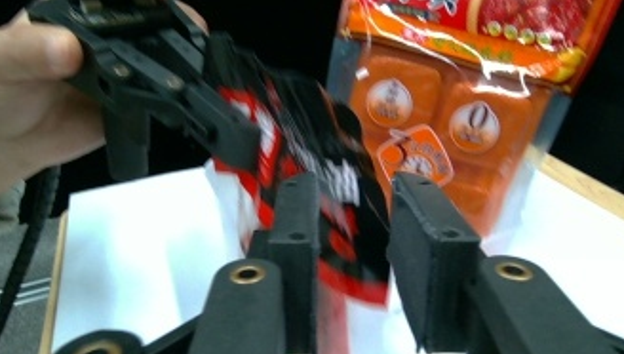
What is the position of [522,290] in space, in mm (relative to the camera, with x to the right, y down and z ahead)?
(33, 18, 63)

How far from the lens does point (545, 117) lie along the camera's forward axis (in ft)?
0.99

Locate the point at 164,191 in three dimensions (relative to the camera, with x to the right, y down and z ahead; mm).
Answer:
(-161, 15, 453)

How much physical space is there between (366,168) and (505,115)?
218mm

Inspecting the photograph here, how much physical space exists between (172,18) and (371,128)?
0.17m

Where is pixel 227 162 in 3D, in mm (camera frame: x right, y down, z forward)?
(-36, -6, 175)

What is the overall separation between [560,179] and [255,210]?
0.45 metres

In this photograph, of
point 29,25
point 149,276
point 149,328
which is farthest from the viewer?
point 149,276

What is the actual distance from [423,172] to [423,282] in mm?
263

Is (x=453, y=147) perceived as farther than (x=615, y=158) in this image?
No

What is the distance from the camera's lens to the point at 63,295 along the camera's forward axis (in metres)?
0.34

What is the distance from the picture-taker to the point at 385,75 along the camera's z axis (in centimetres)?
32.4

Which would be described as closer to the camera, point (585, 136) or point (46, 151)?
point (46, 151)

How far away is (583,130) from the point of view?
4.753 feet

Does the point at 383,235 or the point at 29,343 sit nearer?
the point at 383,235

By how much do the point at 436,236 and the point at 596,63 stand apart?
161.6 centimetres

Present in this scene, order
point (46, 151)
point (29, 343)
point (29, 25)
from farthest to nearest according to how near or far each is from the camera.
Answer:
point (29, 343), point (46, 151), point (29, 25)

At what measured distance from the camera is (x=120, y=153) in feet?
0.85

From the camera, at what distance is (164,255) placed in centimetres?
37.1

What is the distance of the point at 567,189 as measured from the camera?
0.45m

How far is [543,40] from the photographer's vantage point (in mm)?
290

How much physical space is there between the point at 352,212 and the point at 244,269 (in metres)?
0.06

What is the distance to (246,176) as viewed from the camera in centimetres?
17.3
